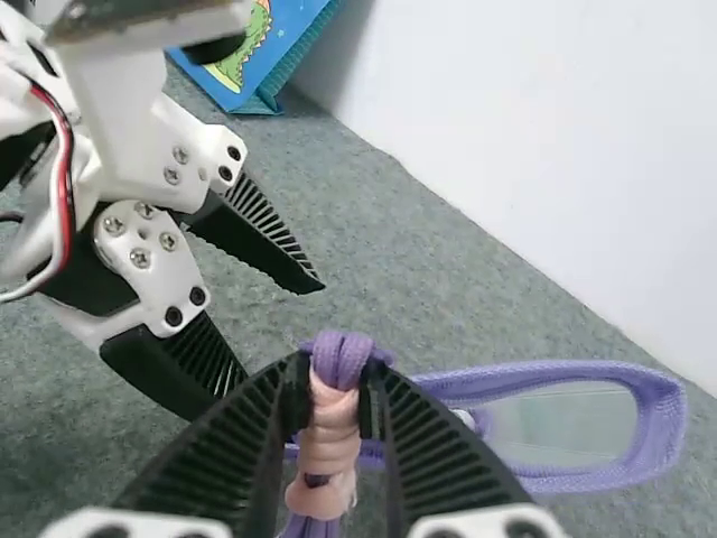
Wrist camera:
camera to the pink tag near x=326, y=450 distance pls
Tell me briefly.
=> 4.8 inches, roughly.
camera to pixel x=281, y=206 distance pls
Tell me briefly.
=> 19.3 inches, roughly.
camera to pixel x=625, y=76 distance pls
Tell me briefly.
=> 18.2 inches, roughly.
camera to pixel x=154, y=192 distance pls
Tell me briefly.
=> 5.3 inches, roughly.
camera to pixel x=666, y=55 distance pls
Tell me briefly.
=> 17.3 inches, roughly.
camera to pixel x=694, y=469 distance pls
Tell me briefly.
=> 16.6 inches, roughly.
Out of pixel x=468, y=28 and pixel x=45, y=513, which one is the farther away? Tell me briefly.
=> Pixel x=468, y=28, I'd say.
